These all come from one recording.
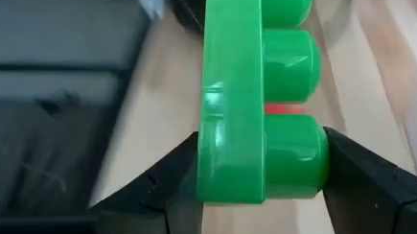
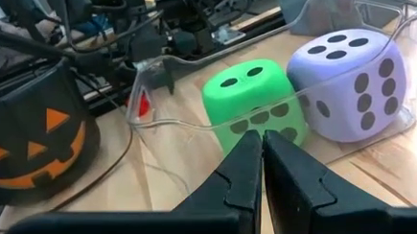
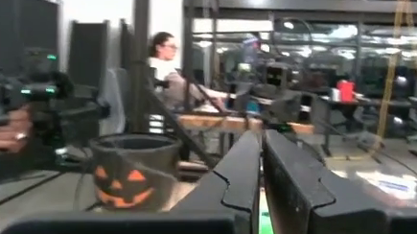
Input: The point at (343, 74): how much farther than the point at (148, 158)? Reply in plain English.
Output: It's 341.3 cm deeper.
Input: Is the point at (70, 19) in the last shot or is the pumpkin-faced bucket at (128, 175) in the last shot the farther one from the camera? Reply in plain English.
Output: the point at (70, 19) in the last shot
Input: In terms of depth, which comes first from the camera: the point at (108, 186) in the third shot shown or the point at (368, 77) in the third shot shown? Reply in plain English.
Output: The point at (108, 186) in the third shot shown is nearer the lens.
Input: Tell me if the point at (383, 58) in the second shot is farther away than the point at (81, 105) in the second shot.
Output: No
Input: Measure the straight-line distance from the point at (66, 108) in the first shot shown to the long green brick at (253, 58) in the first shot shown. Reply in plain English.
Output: 24.0 cm or so.
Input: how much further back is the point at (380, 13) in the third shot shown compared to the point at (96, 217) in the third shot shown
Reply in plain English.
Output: The point at (380, 13) in the third shot shown is 371.7 cm farther back.
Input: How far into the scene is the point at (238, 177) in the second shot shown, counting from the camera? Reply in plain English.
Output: The depth is 7.2 cm.
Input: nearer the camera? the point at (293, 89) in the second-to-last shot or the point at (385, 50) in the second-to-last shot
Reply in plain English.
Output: The point at (385, 50) in the second-to-last shot is nearer.
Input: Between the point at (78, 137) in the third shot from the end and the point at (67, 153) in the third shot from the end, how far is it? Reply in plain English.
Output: Somewhere around 1.6 cm.
